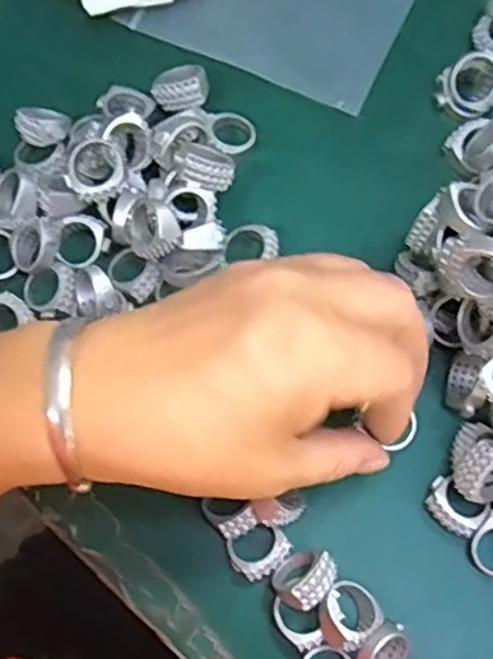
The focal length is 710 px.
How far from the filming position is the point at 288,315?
0.203 meters

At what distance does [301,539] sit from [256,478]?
0.211 ft

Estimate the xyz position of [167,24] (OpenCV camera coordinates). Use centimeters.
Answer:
(-3.6, -13.6, 34.6)

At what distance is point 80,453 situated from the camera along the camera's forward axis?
0.206 metres

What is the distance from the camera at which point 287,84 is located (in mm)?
333

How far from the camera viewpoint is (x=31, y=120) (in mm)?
320

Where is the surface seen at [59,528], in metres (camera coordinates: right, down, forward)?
(-0.075, 0.080, 0.278)

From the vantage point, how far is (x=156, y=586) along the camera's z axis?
0.870 ft

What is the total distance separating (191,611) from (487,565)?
0.115 metres

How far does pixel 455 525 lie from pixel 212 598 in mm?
98

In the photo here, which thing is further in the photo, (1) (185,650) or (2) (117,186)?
(2) (117,186)

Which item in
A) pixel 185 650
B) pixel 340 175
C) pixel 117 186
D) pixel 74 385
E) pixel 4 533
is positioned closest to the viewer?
pixel 74 385

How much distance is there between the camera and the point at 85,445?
20.5 centimetres

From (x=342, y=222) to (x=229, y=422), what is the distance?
14.6 cm

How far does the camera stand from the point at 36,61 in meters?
0.348

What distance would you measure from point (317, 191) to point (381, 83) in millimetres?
57

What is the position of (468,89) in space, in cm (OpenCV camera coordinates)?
(9.9, -10.5, 33.4)

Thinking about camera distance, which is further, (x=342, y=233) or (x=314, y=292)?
(x=342, y=233)

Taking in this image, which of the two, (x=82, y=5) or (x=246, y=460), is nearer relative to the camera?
(x=246, y=460)

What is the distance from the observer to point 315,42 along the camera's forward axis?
0.340 m

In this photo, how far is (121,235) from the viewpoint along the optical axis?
29.6 cm

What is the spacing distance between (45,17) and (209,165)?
121 mm

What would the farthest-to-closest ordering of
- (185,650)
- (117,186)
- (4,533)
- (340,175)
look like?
(4,533) → (340,175) → (117,186) → (185,650)
